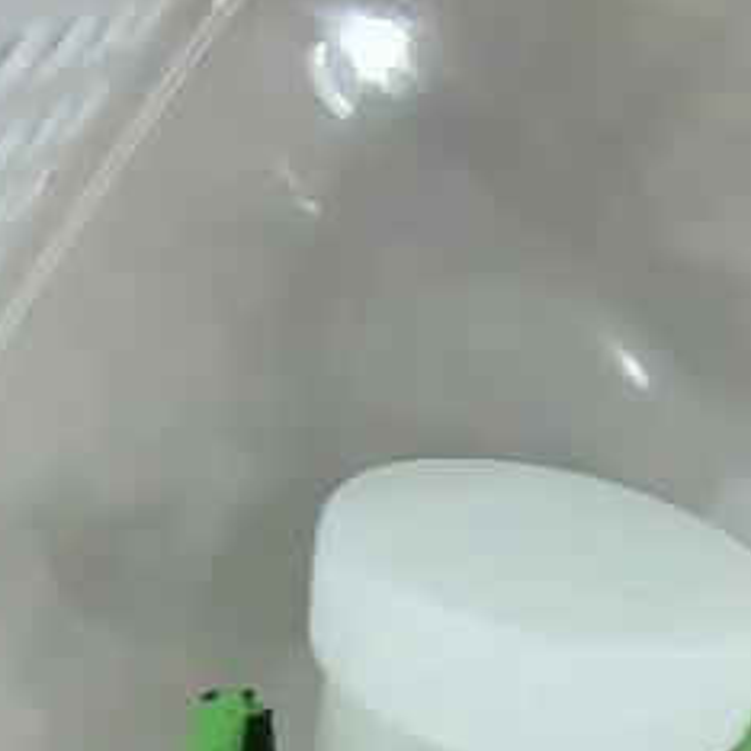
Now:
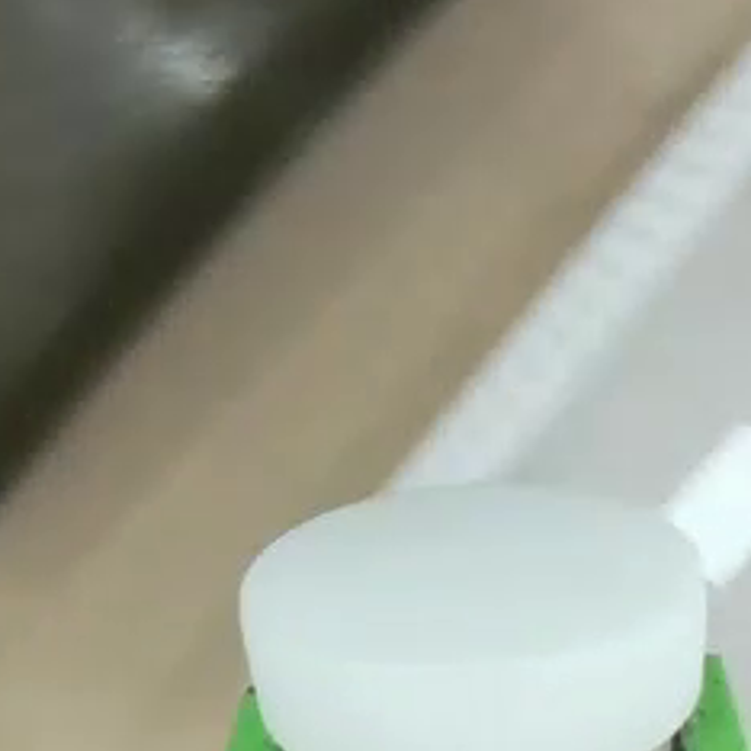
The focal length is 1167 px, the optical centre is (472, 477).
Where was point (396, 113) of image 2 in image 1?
out of view
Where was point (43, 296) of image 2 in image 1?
out of view
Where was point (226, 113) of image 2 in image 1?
out of view
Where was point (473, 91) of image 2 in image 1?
out of view
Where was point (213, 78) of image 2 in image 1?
out of view
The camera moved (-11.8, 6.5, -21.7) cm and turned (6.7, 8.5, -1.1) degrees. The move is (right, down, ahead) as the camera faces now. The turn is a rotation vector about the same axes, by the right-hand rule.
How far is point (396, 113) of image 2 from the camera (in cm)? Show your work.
In image 1: out of view, so can't triangulate
Depth by eye: about 33.0 cm
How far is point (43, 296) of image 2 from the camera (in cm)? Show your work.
In image 1: out of view, so can't triangulate
Depth by eye: about 33.2 cm
